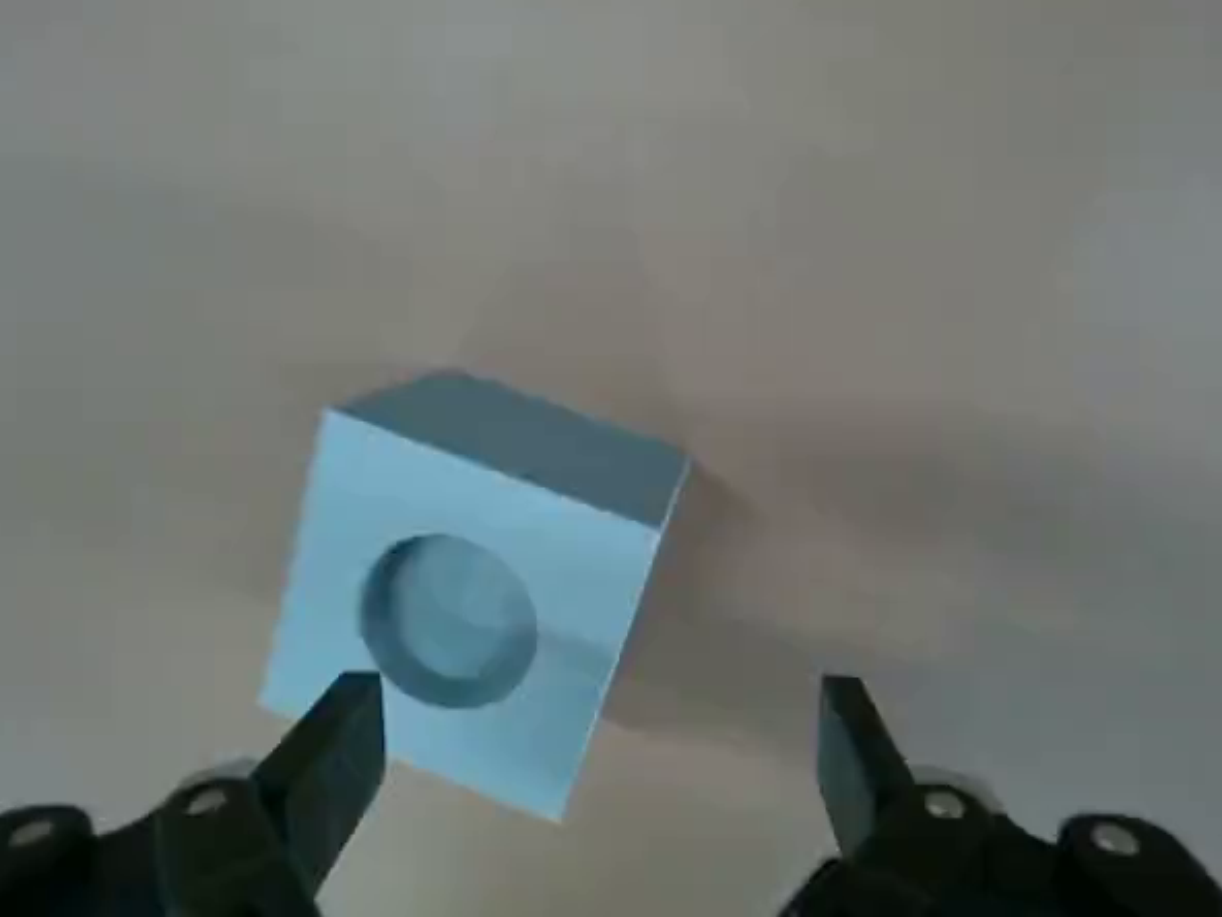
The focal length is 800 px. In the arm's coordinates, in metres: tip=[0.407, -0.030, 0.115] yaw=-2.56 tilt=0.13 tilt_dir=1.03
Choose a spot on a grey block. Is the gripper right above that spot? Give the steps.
Grey block: pixel (448, 618)
Where the gripper would land: (638, 605)
Error right in the image ≈ -0.056 m
Error up in the image ≈ -0.014 m
Image right, in the arm's axes = (cos(yaw), sin(yaw)) = (cos(-2.56), sin(-2.56)) = (-0.836, -0.549)
Image up, in the arm's axes = (-sin(yaw), cos(yaw)) = (0.549, -0.836)
Move = error right × image right + error up × image up = -0.056 × (-0.836, -0.549) + (-0.014) × (0.549, -0.836) = (0.039, 0.042) m
Target = tip + move = (0.407, -0.030) + (0.039, 0.042) = (0.446, 0.012) m
Distance to move = √(0.039² + 0.042²) = 0.057 m
Lined up (within 0.02 m)? 0.057 ≥ 0.02, so no
